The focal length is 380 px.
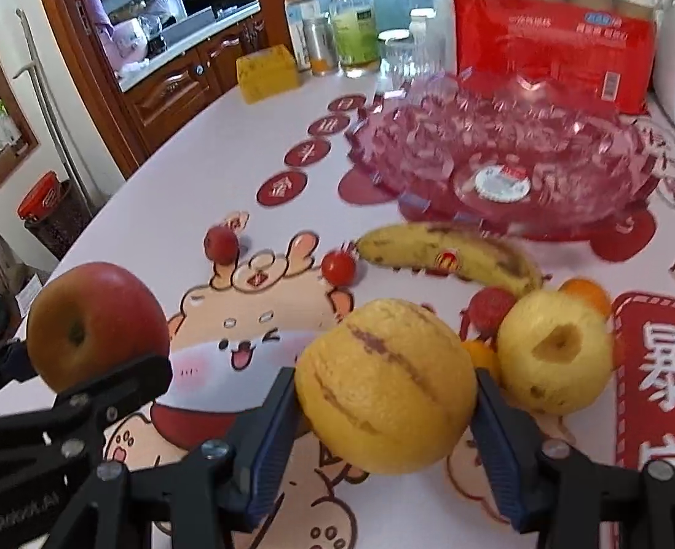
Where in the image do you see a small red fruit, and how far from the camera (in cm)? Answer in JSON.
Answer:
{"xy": [220, 243], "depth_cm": 32.2}

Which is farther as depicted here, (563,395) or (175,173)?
(175,173)

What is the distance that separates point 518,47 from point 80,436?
531mm

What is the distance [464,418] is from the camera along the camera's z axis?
0.305ft

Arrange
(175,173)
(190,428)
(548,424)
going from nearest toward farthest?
(548,424), (190,428), (175,173)

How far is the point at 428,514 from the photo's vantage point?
17.6 cm

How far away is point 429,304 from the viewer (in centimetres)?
26.6

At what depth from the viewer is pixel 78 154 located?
1.221 m

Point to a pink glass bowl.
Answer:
(505,162)

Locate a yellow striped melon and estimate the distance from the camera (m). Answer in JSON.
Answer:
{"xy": [386, 383], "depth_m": 0.089}

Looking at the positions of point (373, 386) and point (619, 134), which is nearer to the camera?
point (373, 386)

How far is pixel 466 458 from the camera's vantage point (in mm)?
192

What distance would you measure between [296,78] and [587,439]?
63.7 centimetres

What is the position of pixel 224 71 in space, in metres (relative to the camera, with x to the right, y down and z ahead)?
(-0.562, -0.949, 1.541)

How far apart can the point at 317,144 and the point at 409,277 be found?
0.239 meters

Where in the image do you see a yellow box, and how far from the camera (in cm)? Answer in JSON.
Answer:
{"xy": [267, 72], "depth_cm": 56.3}

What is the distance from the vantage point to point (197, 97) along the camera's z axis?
1.442 metres

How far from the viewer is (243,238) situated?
35.8 cm

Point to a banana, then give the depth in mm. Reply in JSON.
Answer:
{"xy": [443, 255], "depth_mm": 259}

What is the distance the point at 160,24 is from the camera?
1195 mm

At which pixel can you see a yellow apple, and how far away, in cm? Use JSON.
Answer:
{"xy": [554, 358], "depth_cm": 16.8}

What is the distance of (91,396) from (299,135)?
42.9 centimetres

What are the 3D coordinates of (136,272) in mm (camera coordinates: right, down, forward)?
(-219, -2, 367)
